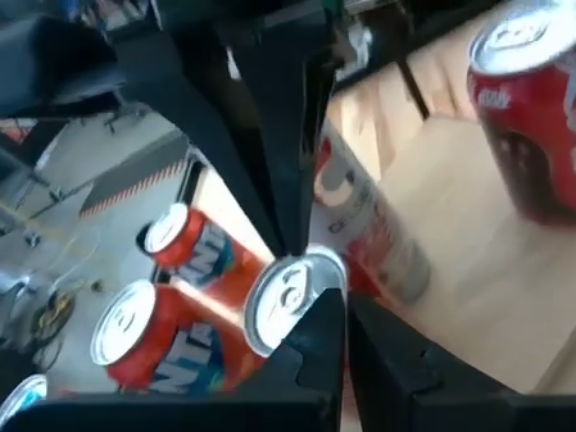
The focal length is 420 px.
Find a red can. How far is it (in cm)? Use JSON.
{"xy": [358, 226], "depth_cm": 23.7}
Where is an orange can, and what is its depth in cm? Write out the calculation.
Pixel: (193, 249)
Opposite edges: (187, 282), (220, 227)
Size in the image = √((220 − 187)² + (282 − 227)²) = 64 px
True size ≈ 6.1 cm
Depth = focal length × true size / size in the image = 420 × 6.1 / 64 = 40.0 cm
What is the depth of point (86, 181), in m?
3.771
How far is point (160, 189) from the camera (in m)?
2.835
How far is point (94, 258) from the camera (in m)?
2.838
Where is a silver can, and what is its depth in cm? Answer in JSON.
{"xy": [30, 391], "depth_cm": 24.2}
